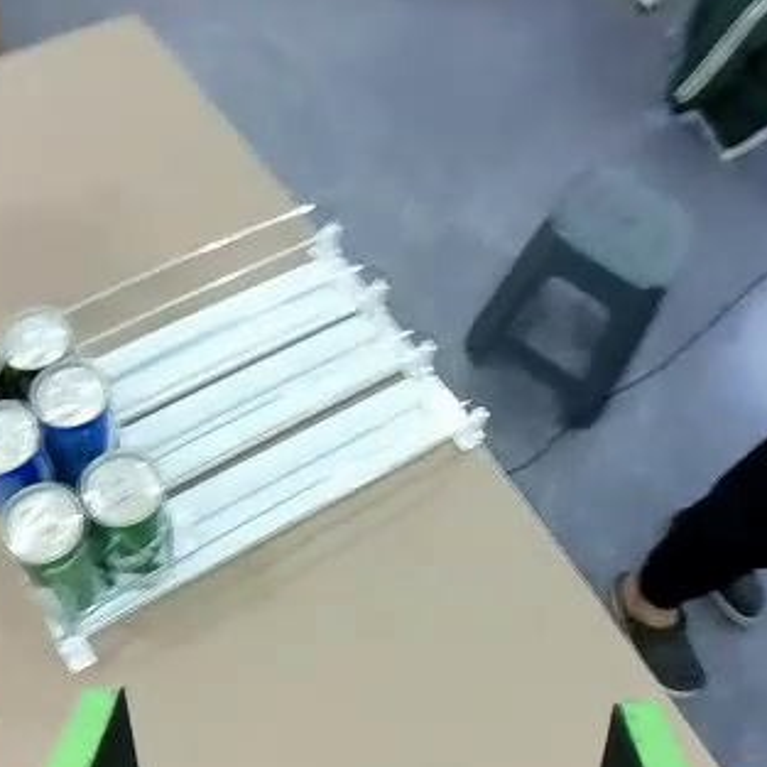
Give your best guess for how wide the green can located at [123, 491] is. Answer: About 4.6cm, judging by the image.
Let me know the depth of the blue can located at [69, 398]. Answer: That's 55.7cm.
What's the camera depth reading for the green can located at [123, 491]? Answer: 53.5cm from the camera.
